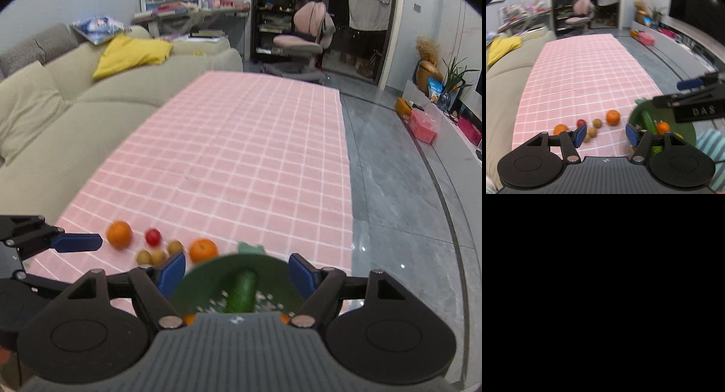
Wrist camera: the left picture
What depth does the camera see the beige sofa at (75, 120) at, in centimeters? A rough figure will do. Looks like 64 centimeters.
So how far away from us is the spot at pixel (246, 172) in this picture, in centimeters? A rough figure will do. The camera is 45 centimeters from the spot at pixel (246, 172).
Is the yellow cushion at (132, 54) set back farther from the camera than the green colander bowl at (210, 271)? yes
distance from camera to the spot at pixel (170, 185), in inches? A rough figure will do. The camera is 17 inches from the spot at pixel (170, 185).
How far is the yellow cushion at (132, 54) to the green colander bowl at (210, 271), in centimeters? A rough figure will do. The distance is about 128 centimeters.
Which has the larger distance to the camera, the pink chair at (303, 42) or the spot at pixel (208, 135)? The pink chair at (303, 42) is farther.
